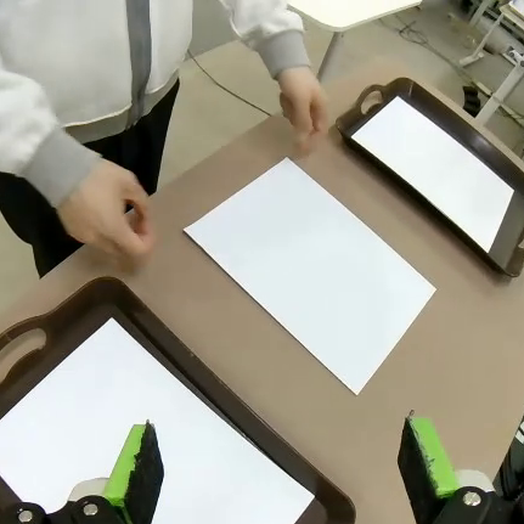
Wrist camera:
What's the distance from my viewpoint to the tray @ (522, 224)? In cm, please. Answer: Looks like 72.1 cm.
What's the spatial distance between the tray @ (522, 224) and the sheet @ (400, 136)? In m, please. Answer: Around 0.283 m.
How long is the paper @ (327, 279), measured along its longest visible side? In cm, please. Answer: It's 29.0 cm long.
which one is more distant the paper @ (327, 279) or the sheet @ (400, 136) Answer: The sheet is further away.
